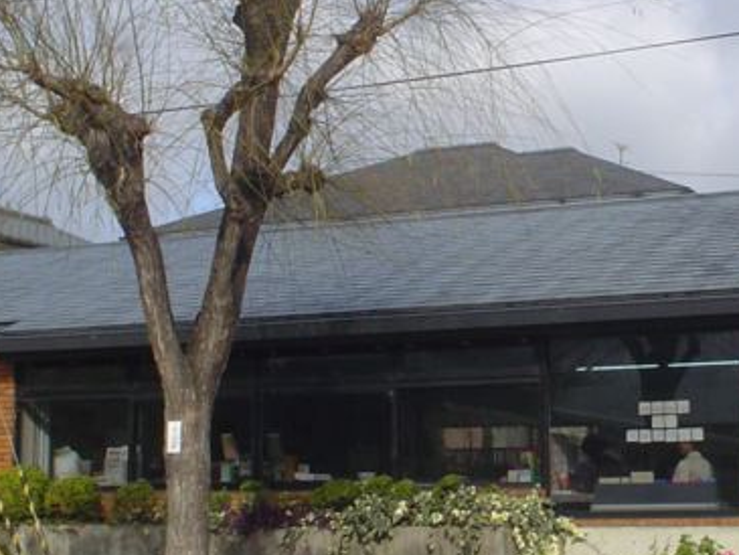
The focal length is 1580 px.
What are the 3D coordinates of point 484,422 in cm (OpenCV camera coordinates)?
(118, 148, 1613)

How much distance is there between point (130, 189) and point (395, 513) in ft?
13.9

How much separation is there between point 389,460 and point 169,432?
532 centimetres

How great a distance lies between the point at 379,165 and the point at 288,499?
4.78 meters

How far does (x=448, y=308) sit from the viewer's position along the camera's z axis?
1582 centimetres

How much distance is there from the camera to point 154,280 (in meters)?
11.7

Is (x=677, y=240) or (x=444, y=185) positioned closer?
(x=444, y=185)

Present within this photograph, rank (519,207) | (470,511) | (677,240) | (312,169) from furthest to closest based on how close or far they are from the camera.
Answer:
(519,207)
(677,240)
(470,511)
(312,169)

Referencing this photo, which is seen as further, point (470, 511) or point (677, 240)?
point (677, 240)

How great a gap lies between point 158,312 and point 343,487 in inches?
152

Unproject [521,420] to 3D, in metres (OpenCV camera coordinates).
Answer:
(1.53, 1.44, 15.90)

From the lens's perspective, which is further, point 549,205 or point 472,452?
point 549,205

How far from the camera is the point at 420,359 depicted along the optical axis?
16.5 metres

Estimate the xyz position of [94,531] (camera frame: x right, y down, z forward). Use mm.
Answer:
(-2691, 2503, 15899)

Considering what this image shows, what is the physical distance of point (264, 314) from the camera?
17324mm

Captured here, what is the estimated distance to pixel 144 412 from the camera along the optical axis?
18.4 meters

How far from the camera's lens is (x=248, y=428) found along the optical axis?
58.2 ft

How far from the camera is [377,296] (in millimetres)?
17039

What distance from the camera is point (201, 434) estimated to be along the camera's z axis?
1149 centimetres

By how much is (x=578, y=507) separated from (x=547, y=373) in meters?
1.37

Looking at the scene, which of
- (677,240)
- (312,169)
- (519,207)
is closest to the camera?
(312,169)

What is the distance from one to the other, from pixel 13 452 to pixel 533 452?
6268 mm

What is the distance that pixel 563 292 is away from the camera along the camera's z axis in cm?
1558
